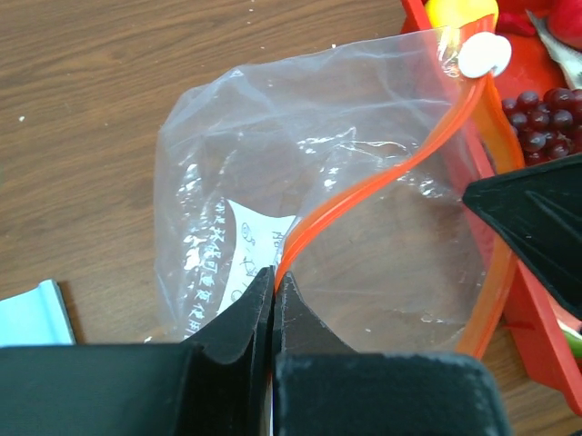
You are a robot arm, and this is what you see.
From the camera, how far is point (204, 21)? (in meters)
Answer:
about 0.420m
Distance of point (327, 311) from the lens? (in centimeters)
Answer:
about 35.2cm
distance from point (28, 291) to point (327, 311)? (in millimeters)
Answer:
about 290mm
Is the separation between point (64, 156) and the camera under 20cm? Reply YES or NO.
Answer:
NO
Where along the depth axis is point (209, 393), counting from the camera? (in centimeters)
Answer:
about 4.4cm
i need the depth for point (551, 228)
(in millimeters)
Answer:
about 144mm
